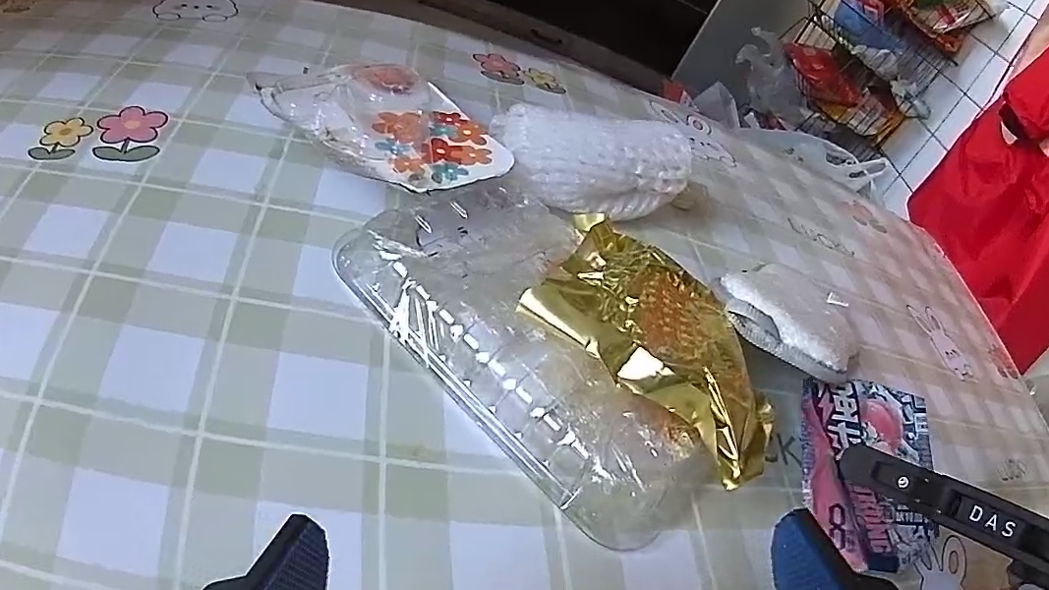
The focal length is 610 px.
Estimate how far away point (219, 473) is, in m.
0.177
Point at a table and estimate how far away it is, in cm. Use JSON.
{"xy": [58, 334], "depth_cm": 17.5}
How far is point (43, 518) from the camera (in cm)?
13.7
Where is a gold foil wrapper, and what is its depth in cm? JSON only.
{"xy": [649, 334], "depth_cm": 23.1}
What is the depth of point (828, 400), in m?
0.306
